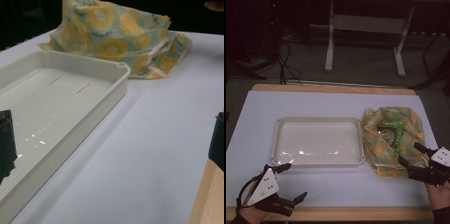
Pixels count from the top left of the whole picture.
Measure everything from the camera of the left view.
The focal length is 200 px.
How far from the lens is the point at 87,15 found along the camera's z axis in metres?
0.31

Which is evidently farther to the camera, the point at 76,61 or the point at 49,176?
the point at 76,61

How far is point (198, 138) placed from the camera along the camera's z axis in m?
0.25

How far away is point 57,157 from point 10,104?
155 millimetres

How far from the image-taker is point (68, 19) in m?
0.35

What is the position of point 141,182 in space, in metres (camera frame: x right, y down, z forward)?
(0.028, 0.069, 0.202)

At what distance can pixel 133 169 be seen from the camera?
0.21 m

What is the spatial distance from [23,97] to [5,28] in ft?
5.18

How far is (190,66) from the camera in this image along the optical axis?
39.8 centimetres

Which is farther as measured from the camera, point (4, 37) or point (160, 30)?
point (4, 37)

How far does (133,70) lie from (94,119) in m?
0.14

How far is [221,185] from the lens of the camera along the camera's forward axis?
20.3 cm

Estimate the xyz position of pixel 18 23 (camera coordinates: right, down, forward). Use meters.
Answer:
(-0.755, -0.711, 1.563)

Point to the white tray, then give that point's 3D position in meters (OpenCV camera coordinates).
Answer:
[73, 93], at (-0.063, -0.029, 0.324)

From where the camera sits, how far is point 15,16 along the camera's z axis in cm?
153.6

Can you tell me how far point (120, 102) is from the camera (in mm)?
310

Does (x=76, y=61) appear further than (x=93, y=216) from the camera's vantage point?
Yes

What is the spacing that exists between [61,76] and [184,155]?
249mm
